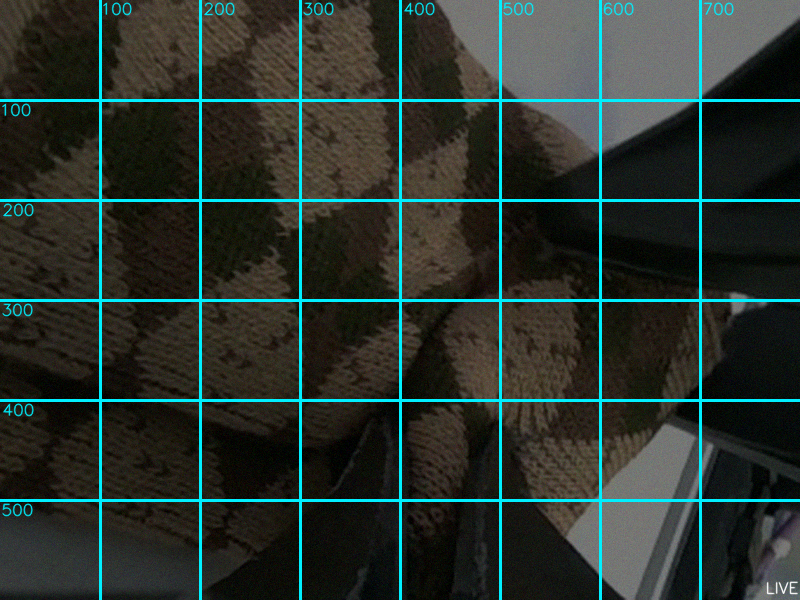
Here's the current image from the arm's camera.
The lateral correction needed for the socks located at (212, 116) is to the left.
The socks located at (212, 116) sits 0.103 meters from the camera.
